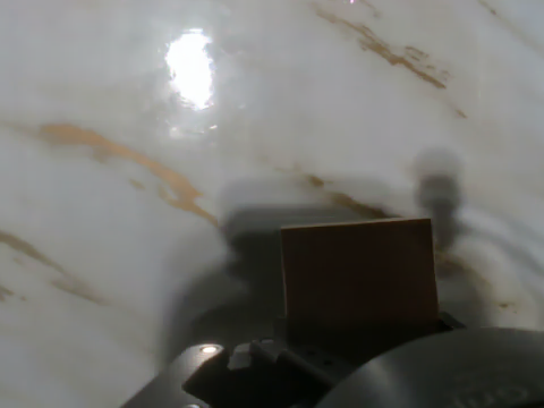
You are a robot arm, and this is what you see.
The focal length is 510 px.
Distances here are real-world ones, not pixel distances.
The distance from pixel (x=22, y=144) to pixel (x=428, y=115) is 23 cm.
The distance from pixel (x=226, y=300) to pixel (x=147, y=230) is 6 cm.
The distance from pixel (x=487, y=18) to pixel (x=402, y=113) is 7 cm.
